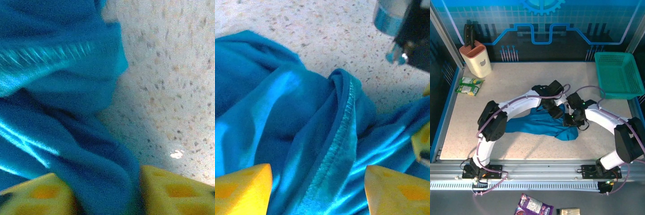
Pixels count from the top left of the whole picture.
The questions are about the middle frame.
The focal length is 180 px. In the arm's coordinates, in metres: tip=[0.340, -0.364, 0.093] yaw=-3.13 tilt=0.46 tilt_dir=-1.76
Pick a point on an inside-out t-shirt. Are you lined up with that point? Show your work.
Inside-out t-shirt: at (260, 114)
Spot straight below the gripper: (315, 168)
Offset right in the image ≈ -0.037 m
Offset up in the image ≈ 0.030 m
Image right, in the arm's axes = (cos(yaw), sin(yaw)) = (cos(-3.13), sin(-3.13)) = (-1.000, -0.012)
Image up, in the arm's axes = (-sin(yaw), cos(yaw)) = (0.012, -1.000)
Move = offset right × image right + offset up × image up = -0.037 × (-1.000, -0.012) + 0.030 × (0.012, -1.000) = (0.037, -0.030) m
New position = tip + move = (0.340, -0.364) + (0.037, -0.030) = (0.377, -0.394) m
Distance to move = √(0.037² + (-0.030)²) = 0.048 m
Lined up (within 0.02 m)? 0.048 ≥ 0.02, so no
